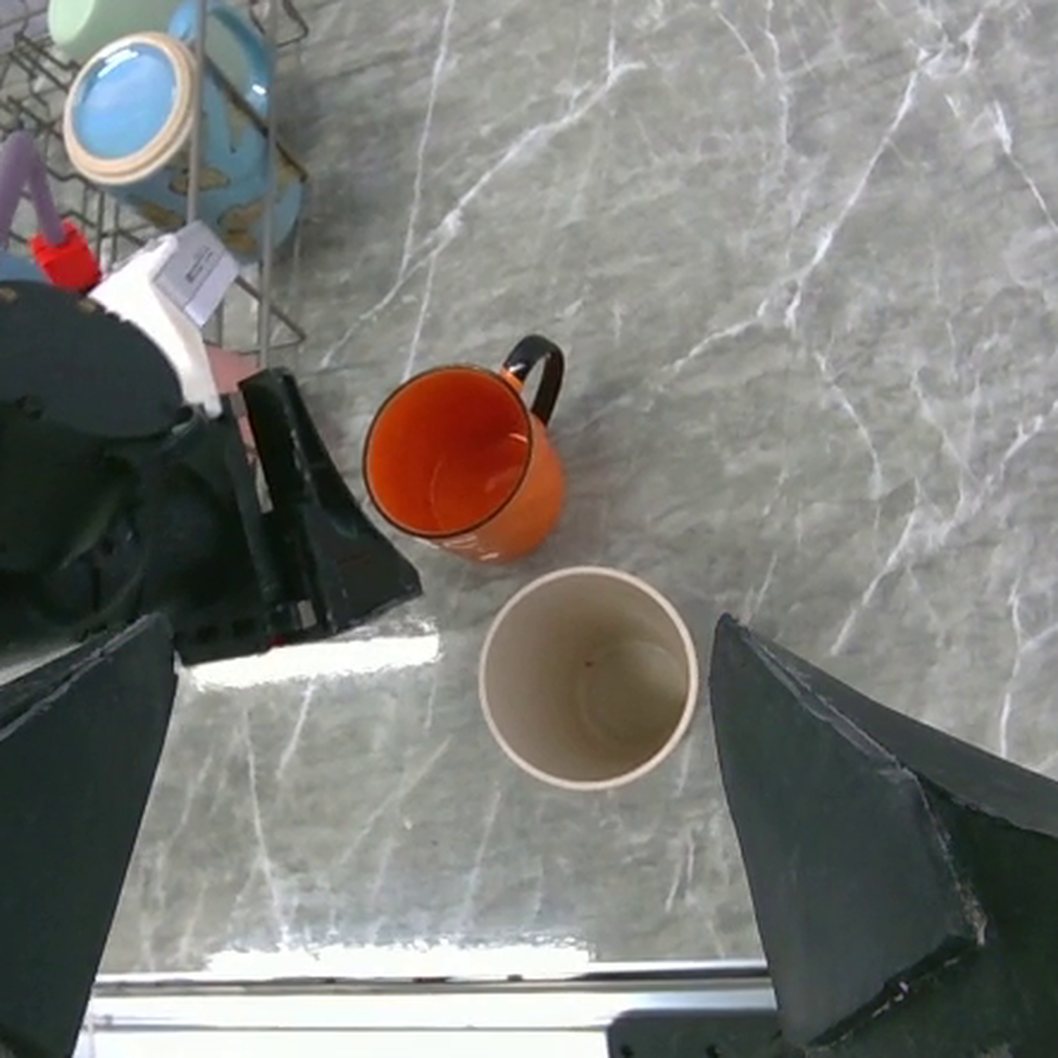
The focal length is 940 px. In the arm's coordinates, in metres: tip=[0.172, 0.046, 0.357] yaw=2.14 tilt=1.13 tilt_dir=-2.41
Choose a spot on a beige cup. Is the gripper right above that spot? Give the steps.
Beige cup: at (587, 675)
Spot straight below the gripper: (691, 714)
Offset right in the image: about -0.052 m
Offset up in the image: about 0.020 m
Image right, in the arm's axes = (cos(yaw), sin(yaw)) = (cos(2.14), sin(2.14)) = (-0.539, 0.842)
Image up, in the arm's axes = (-sin(yaw), cos(yaw)) = (-0.842, -0.539)
Move = offset right * image right + offset up * image up = -0.052 * (-0.539, 0.842) + 0.020 * (-0.842, -0.539) = (0.011, -0.055) m
Target = tip + move = (0.172, 0.046) + (0.011, -0.055) = (0.183, -0.009) m
Distance to move = sqrt(0.011^2 + (-0.055)^2) = 0.056 m
Lined up (within 0.02 m)? 0.056 >= 0.02, so no
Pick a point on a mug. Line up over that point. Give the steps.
Mug: at (463, 463)
Spot straight below the gripper: (691, 714)
Offset right in the image: about -0.120 m
Offset up in the image: about 0.142 m
Image right, in the arm's axes = (cos(yaw), sin(yaw)) = (cos(2.14), sin(2.14)) = (-0.539, 0.842)
Image up, in the arm's axes = (-sin(yaw), cos(yaw)) = (-0.842, -0.539)
Move = offset right * image right + offset up * image up = -0.120 * (-0.539, 0.842) + 0.142 * (-0.842, -0.539) = (-0.055, -0.178) m
Target = tip + move = (0.172, 0.046) + (-0.055, -0.178) = (0.117, -0.132) m
Distance to move = sqrt((-0.055)^2 + (-0.178)^2) = 0.186 m
Lined up before moving (within 0.02 m)? 0.186 >= 0.02, so no
